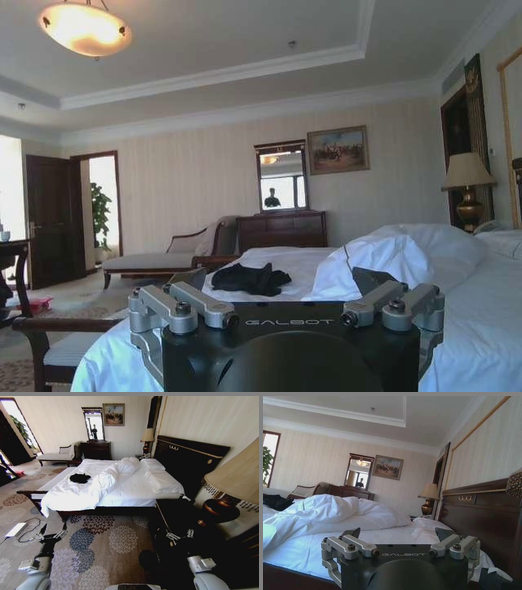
Q: distance between the surface at [245, 278] and the shirt at pixel [250, 278]?
Answer:
0.03m.
I'd like the distance from the camera to the shirt at pixel [250, 278].
A: 1.35m B: 2.90m
Answer:
A
Guess how far the surface at [241, 227] is from the lens.
A: 4.20m B: 2.00m
Answer:
A
Please compare the surface at [332, 135] and the surface at [301, 292] and say which is nearer to the camera.
A: the surface at [332, 135] B: the surface at [301, 292]
Answer:
B
With the surface at [500, 129] as zero, what's the depth of the surface at [118, 272]?
A: 1.64m B: 7.55m C: 3.52m
Answer:
A
between the surface at [245, 278] and the surface at [225, 152] which is further from camera
A: the surface at [245, 278] B: the surface at [225, 152]
Answer:
B
